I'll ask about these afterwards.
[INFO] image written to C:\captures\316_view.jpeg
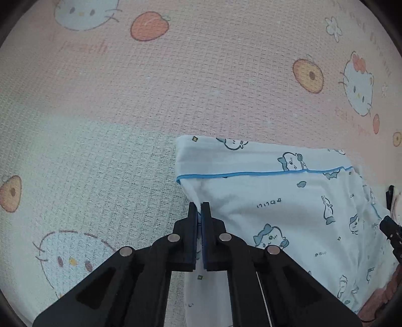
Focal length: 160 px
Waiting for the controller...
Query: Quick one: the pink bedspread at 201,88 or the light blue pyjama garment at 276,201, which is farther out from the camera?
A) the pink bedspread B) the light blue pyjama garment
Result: A)
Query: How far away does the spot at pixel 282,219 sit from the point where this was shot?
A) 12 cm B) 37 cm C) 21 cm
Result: A)
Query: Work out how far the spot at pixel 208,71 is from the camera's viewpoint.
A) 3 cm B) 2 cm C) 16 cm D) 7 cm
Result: C)
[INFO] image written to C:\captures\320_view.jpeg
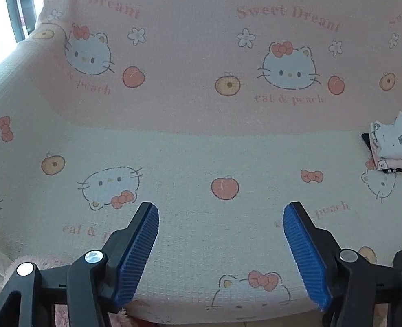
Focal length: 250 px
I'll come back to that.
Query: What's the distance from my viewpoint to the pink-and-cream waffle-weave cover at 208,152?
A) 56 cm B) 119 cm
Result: A)
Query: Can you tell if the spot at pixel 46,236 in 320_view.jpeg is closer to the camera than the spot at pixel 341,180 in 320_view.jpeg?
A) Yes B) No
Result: A)
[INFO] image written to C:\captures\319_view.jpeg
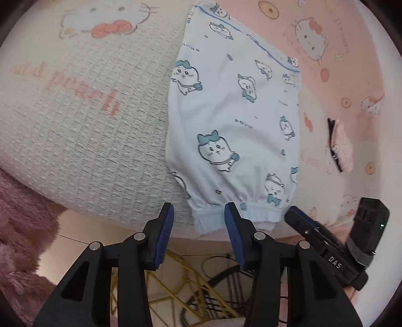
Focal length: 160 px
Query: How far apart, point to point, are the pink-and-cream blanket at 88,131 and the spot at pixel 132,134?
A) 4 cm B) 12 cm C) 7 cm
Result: A)
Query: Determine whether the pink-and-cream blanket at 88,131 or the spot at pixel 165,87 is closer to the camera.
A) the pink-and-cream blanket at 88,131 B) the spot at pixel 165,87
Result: A)
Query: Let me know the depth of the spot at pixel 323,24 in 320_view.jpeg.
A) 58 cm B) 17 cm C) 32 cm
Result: A)
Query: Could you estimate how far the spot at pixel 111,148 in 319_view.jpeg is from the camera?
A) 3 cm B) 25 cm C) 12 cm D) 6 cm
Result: C)
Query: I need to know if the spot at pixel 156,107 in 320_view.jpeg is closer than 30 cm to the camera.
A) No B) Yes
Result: A)
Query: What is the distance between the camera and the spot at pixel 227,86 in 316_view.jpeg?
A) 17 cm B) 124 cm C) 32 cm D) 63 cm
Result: A)
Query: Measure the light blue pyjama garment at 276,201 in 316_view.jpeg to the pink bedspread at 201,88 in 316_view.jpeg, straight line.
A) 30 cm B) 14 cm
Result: B)
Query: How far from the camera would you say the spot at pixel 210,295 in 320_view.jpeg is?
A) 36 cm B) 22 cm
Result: A)
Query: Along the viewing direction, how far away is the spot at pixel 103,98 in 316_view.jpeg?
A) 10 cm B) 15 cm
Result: B)
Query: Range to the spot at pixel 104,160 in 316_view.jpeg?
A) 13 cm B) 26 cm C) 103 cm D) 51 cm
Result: A)
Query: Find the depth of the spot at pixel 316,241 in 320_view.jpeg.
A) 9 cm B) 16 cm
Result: A)
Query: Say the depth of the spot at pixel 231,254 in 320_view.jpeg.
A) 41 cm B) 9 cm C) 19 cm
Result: A)
